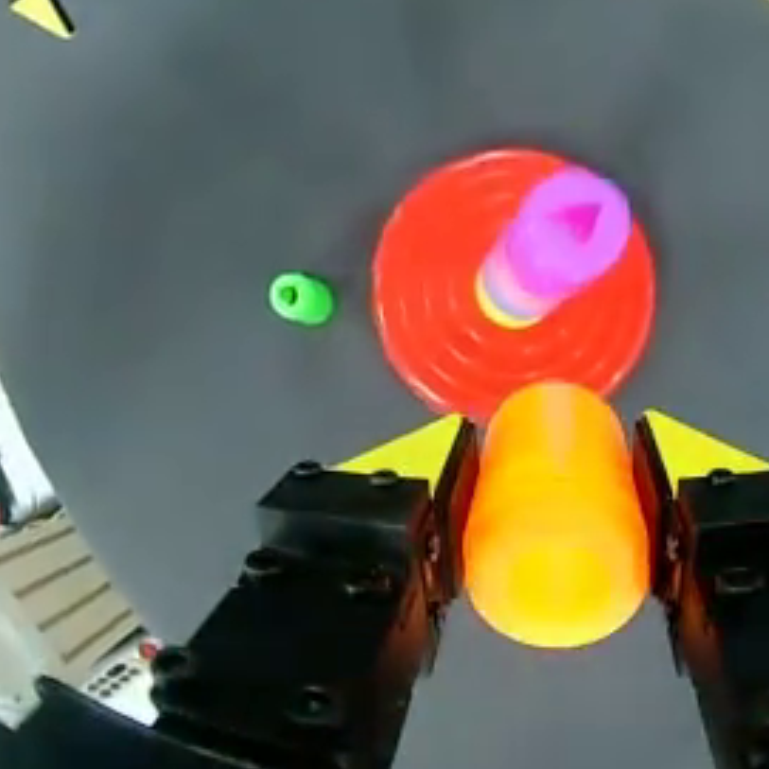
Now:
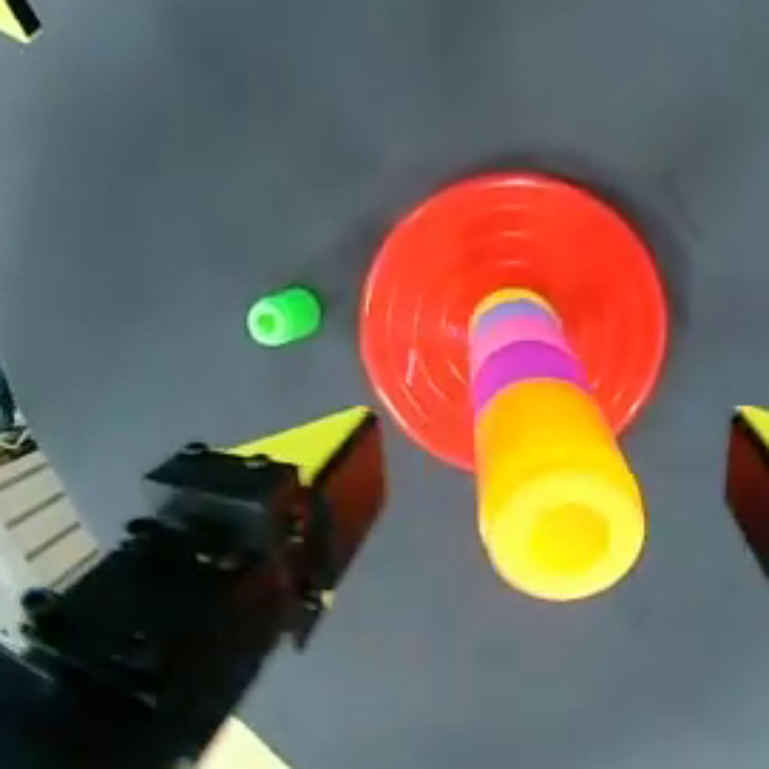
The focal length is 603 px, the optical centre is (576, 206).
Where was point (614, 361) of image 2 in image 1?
[613, 305]
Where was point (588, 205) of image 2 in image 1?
[569, 169]
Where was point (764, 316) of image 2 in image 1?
[742, 257]
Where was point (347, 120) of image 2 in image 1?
[343, 127]
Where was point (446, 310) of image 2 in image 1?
[452, 278]
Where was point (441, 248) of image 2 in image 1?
[442, 220]
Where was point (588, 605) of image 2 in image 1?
hidden
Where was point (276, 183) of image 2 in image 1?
[281, 189]
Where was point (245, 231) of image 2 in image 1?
[254, 236]
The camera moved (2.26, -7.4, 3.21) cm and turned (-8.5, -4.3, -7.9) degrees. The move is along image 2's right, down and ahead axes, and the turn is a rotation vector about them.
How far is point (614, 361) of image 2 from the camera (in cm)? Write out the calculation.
In image 1: (613, 305)
Lens distortion: small
Corrected for the turn = (613, 305) rotated by (8.5, 4.3, 7.9) degrees = (650, 222)
Shift in y = 222 − 361 = -139 px
Pixels from centre = 222 − 206 = 16 px
Depth = (focal length × move down − pixels from centre × move ahead) / shift = (603 × (-7.4) − 16 × 3.21) / (-139) = (-4462.2 − 51.36) / (-139) = -4513.56 / (-139) = 32.5 cm
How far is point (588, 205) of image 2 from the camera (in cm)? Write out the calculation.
In image 1: (569, 169)
Lens distortion: small
Corrected for the turn = (569, 169) rotated by (8.5, 4.3, 7.9) degrees = (626, 80)
Shift in y = 80 − 205 = -125 px
Pixels from centre = 80 − 206 = -126 px
Depth = (focal length × move down − pixels from centre × move ahead) / shift = (603 × (-7.4) − (-126) × 3.21) / (-125) = (-4462.2 − (-404.46)) / (-125) = -4057.74 / (-125) = 32.5 cm
